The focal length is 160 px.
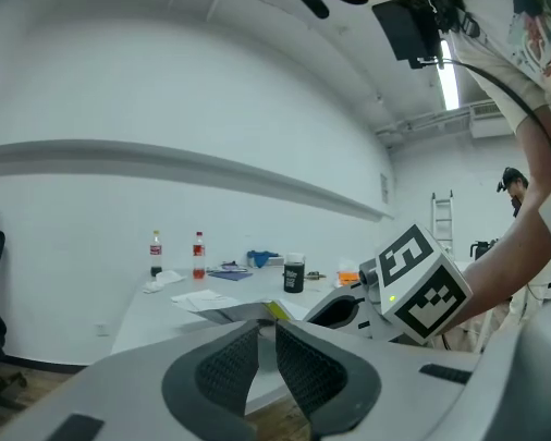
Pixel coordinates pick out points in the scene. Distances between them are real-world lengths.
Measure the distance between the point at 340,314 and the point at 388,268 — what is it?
0.390 ft

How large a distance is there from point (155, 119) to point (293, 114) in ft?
4.023

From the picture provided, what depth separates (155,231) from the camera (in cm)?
75.6

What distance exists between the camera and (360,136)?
241.9cm

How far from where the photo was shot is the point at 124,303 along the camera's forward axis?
28.24 inches

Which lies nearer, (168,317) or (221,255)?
(168,317)

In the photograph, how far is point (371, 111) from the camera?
94.17 inches

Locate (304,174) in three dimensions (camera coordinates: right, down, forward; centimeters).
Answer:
(26.9, -42.8, 151.8)

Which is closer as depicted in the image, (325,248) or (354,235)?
(325,248)

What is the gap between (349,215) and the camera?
223.0cm

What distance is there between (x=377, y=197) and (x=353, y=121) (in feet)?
4.228

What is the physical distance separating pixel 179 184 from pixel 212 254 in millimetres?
540

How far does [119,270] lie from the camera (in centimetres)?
73.4

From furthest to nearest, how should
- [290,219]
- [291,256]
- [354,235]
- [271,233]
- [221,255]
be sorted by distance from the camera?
1. [354,235]
2. [290,219]
3. [271,233]
4. [221,255]
5. [291,256]

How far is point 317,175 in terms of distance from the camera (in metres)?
1.631

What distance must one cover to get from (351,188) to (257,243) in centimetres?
144.4

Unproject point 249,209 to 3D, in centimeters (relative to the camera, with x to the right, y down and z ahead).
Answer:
(-20.5, -9.0, 132.0)

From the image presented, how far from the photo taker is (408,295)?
10.0 cm

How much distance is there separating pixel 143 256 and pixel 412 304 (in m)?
1.195

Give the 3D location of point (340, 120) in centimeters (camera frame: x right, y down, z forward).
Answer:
(89.3, -139.3, 206.3)

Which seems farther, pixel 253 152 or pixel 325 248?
pixel 325 248

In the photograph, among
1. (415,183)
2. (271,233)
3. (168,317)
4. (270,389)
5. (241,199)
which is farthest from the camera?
(415,183)

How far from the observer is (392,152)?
330.0 centimetres
